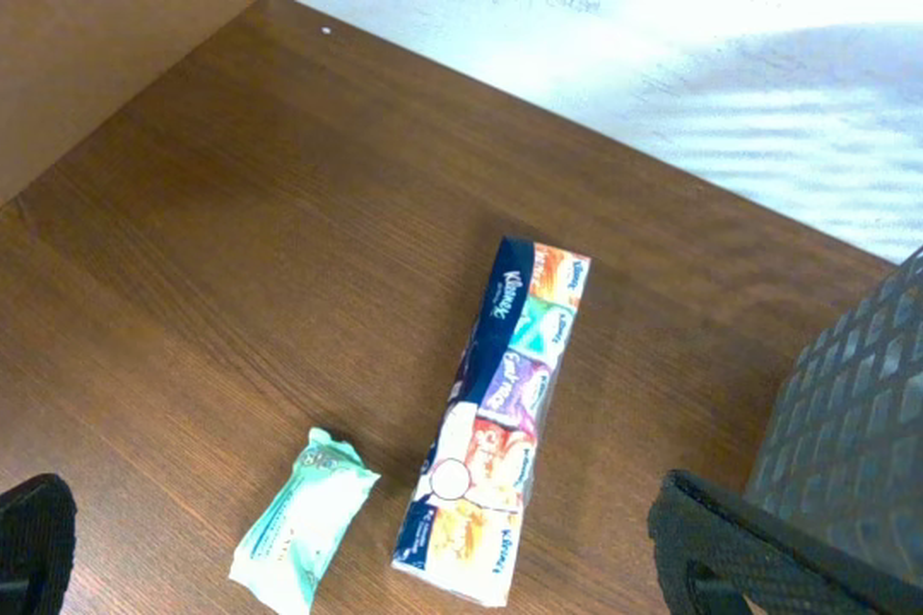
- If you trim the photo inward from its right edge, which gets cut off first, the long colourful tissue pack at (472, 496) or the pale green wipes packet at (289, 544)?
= the long colourful tissue pack
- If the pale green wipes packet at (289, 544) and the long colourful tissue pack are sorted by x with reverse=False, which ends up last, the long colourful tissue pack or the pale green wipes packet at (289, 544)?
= the long colourful tissue pack
